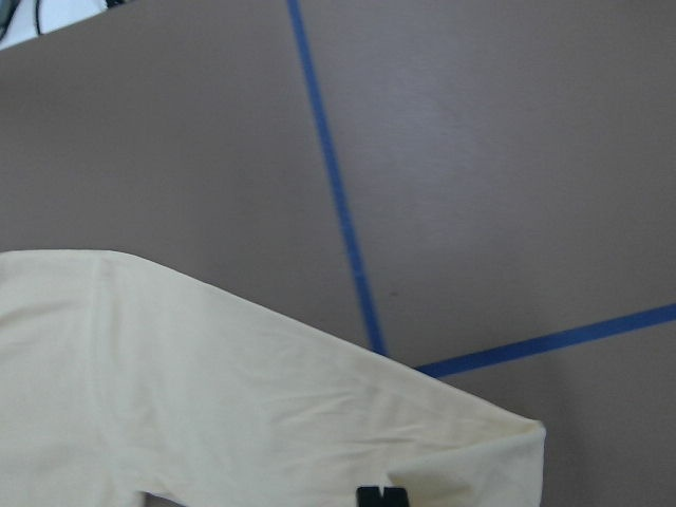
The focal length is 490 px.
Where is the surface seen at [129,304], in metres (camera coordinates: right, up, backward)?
(-0.163, -0.041, -0.379)

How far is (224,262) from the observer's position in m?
0.37

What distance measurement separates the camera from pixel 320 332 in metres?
0.34

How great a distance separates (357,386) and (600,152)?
235 millimetres

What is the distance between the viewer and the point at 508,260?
1.096 ft

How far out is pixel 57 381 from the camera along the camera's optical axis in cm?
37.1

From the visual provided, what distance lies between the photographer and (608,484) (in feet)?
0.94

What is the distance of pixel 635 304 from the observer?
1.021ft

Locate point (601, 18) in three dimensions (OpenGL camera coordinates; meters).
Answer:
(0.200, 0.178, -0.372)

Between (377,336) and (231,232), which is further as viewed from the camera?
(231,232)

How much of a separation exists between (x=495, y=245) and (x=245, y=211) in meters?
0.19

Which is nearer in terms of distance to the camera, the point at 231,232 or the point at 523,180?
the point at 523,180

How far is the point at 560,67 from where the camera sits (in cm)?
36.7

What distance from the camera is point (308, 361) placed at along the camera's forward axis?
339 mm

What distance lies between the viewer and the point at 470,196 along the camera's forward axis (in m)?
0.35

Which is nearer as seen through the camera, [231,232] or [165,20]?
[231,232]

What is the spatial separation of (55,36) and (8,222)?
19.3 centimetres

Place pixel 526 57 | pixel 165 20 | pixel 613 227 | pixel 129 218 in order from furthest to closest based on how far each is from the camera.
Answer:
pixel 165 20 > pixel 129 218 > pixel 526 57 > pixel 613 227

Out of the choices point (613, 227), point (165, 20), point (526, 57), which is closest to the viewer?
point (613, 227)

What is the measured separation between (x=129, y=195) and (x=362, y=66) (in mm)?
221

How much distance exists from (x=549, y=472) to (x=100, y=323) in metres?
0.33

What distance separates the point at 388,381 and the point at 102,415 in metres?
0.21

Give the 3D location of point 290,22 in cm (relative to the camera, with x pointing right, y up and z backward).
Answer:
(-4.2, 20.0, -42.6)
